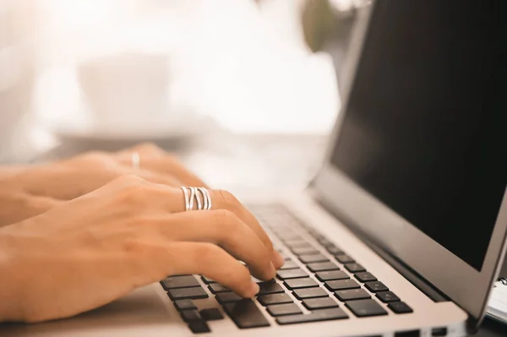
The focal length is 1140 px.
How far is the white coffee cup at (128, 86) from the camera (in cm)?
85.3
